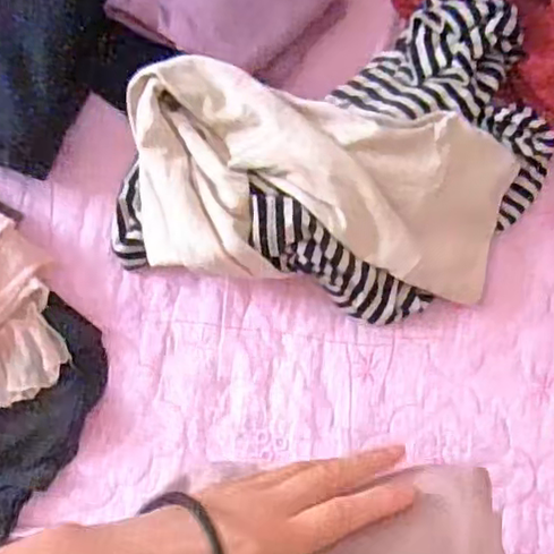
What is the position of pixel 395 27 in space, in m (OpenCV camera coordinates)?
(0.141, -0.292, 0.883)

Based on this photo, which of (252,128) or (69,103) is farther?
(69,103)

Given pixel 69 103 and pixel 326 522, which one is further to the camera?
pixel 69 103

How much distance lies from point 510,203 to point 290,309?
10.78 inches

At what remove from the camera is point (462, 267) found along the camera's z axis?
788mm

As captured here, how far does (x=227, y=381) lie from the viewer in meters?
0.795

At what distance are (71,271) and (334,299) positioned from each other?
30.4cm

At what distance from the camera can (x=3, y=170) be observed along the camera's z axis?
0.869 metres

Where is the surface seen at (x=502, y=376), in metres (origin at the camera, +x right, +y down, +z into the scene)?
(0.248, 0.110, 0.782)

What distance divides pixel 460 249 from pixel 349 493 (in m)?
0.479

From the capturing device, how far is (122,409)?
31.38 inches

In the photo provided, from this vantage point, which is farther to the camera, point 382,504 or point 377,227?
point 377,227

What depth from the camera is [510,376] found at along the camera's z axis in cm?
78.2

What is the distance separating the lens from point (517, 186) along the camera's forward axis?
0.817 metres

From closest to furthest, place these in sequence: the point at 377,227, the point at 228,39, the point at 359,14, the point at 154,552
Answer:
the point at 154,552, the point at 377,227, the point at 228,39, the point at 359,14

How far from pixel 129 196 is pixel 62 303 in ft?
0.453

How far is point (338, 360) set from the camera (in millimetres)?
795

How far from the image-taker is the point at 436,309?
2.618 ft

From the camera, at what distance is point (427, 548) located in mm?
344

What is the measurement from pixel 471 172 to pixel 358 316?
7.65 inches

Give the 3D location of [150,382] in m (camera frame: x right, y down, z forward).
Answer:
(-0.141, 0.119, 0.805)

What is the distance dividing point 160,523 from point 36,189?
0.607 m

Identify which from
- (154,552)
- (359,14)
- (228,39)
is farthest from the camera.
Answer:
(359,14)
